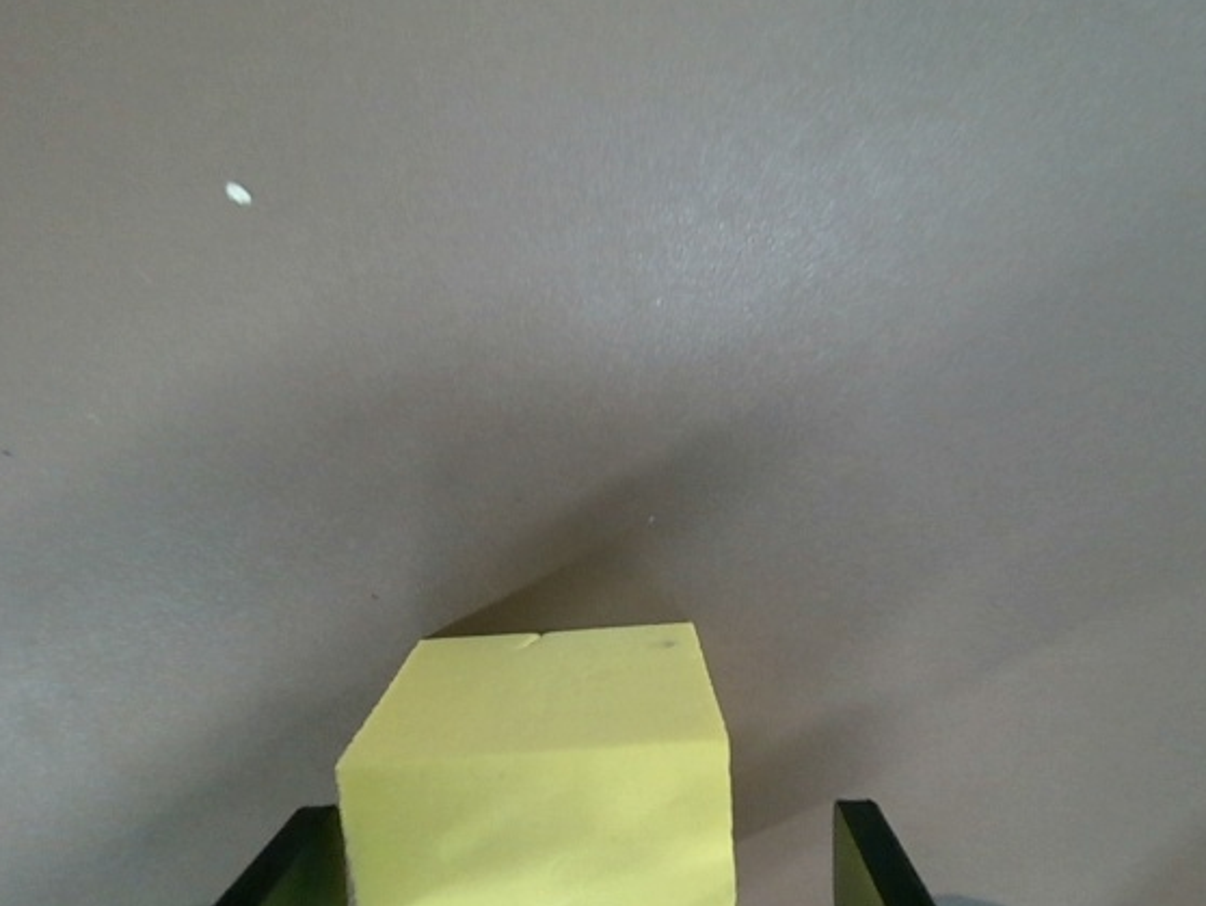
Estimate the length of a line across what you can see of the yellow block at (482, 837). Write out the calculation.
Physical size ≈ 5.8 cm
Endpoints: (350, 844), (729, 825)
Size in the image = √((729 − 350)² + (844 − 825)²) = 379 px
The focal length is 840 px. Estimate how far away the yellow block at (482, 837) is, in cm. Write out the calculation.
Depth = focal length × physical size ÷ size in the image = 840 × 5.8 ÷ 379 = 12.9 cm
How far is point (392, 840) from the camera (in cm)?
12.7
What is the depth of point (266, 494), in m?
0.179
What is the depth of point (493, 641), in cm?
18.4
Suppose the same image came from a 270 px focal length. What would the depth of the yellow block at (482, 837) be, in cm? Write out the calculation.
Depth = focal length × physical size ÷ size in the image = 270 × 5.8 ÷ 379 = 4.1 cm
